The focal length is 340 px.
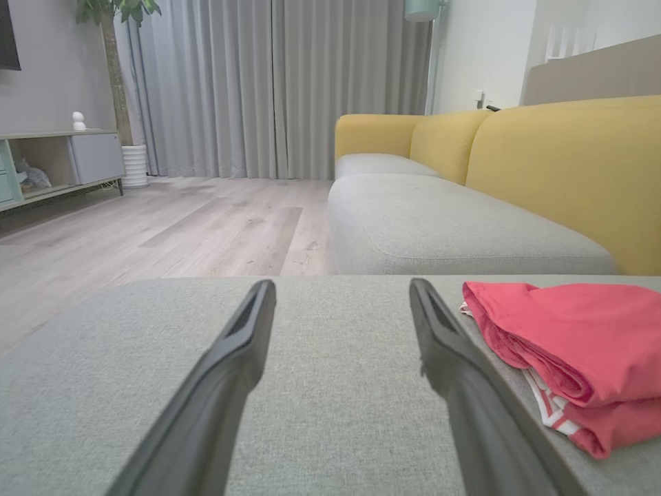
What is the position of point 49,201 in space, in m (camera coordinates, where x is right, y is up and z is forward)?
(-2.050, 0.340, 2.458)

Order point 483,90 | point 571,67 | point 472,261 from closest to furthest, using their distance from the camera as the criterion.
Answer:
point 472,261 → point 571,67 → point 483,90

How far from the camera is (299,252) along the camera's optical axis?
1.603 m

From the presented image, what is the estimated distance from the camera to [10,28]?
76.77 inches

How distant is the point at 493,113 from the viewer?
1531 millimetres

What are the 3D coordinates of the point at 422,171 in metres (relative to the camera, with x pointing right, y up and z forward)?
(0.509, 0.420, 1.862)

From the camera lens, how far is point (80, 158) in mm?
2234

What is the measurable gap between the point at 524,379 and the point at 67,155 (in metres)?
2.754

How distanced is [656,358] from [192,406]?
0.304 metres

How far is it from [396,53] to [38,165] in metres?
3.152

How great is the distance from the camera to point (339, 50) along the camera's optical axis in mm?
3376

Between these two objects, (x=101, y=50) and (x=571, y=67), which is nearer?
(x=571, y=67)

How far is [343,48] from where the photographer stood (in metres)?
3.372

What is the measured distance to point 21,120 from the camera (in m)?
2.127

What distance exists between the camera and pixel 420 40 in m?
3.334

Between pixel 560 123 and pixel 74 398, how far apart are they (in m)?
1.259

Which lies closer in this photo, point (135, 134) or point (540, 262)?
point (540, 262)

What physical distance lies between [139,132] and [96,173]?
133.3cm

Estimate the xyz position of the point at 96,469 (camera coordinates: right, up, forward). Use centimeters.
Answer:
(-13.7, -13.0, 18.8)

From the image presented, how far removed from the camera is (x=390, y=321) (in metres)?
0.333

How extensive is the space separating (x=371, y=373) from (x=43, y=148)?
275.6cm

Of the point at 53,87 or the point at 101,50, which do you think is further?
the point at 101,50

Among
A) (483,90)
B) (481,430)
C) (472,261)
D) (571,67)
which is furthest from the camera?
(483,90)
